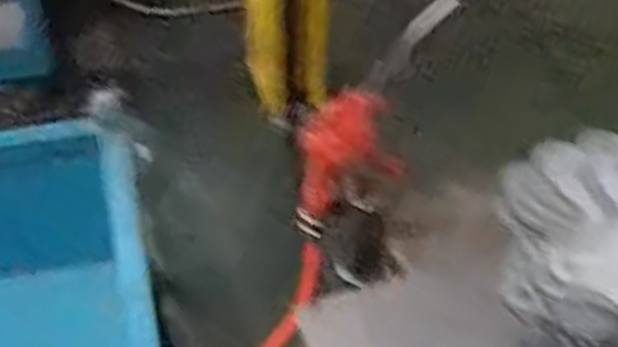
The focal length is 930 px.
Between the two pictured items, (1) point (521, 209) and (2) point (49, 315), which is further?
(2) point (49, 315)

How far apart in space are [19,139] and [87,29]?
3.044ft

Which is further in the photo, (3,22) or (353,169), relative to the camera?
(3,22)

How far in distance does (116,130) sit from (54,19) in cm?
114.3

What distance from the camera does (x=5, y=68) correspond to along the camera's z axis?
2.299 metres

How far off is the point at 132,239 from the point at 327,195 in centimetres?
77.0

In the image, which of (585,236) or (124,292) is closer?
(585,236)

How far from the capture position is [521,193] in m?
0.651

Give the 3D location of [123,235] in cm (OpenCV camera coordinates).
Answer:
(-29.0, 9.6, 145.4)

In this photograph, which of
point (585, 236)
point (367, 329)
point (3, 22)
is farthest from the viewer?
point (3, 22)

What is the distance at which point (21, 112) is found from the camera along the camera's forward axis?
239.1 centimetres

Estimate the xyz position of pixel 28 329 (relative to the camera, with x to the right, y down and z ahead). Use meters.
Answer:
(-0.477, 0.266, 1.595)

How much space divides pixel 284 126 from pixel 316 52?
0.394 feet

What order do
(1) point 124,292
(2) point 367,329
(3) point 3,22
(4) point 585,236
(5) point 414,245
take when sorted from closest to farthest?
1. (4) point 585,236
2. (2) point 367,329
3. (5) point 414,245
4. (1) point 124,292
5. (3) point 3,22

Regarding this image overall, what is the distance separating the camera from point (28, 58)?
2345 mm

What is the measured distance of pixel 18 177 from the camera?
1660 millimetres

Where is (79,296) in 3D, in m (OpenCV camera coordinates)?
(-0.389, 0.209, 1.589)

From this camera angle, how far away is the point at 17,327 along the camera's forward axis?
160.6cm

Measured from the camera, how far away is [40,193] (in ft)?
5.451

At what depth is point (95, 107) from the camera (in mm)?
1589

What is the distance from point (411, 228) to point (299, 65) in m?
0.165

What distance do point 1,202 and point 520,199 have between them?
1238 millimetres

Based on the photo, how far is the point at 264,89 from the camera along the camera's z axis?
2.604 ft
